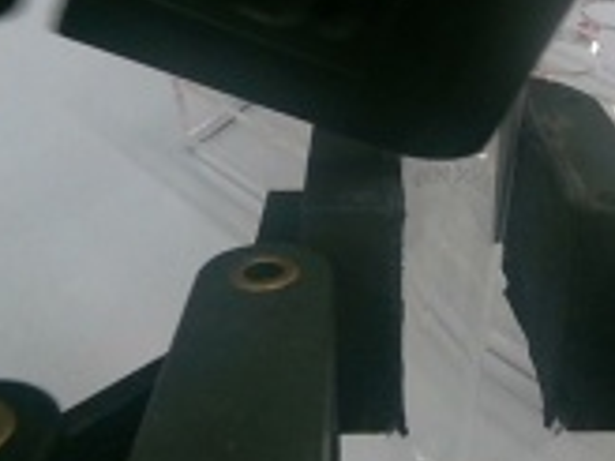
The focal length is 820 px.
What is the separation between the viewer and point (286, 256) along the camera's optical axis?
75 mm

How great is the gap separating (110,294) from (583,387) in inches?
7.02

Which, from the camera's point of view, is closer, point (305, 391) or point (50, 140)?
point (305, 391)

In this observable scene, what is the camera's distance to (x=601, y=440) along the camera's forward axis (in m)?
0.20

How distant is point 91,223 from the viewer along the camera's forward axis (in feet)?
0.85

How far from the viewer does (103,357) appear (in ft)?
0.74

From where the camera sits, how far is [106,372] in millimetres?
223

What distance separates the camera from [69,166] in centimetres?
27.5

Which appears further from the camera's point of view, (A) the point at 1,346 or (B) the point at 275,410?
(A) the point at 1,346

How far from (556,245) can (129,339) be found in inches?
6.62

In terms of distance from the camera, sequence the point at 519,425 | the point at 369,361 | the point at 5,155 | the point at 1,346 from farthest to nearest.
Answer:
the point at 5,155, the point at 1,346, the point at 519,425, the point at 369,361

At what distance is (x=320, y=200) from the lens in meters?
0.08

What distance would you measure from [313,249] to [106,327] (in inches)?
6.57

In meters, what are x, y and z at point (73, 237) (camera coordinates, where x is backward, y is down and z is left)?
(-0.254, 0.002, 0.070)

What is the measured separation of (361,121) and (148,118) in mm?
213

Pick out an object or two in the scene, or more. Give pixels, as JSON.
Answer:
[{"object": "tube", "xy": [459, 252]}]

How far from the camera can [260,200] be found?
0.850ft

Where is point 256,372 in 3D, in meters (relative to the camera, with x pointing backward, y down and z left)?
(-0.062, 0.010, 0.004)
